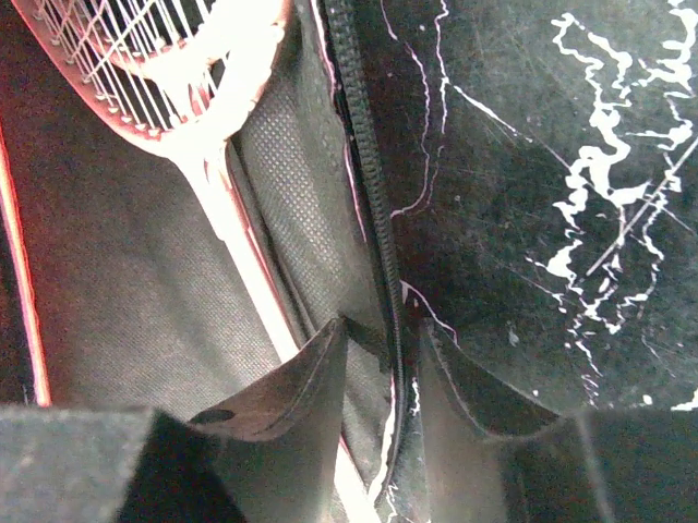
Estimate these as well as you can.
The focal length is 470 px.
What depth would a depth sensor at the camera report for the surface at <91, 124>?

~0.192 m.

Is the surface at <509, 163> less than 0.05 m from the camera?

No.

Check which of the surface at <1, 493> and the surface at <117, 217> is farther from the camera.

The surface at <117, 217>.

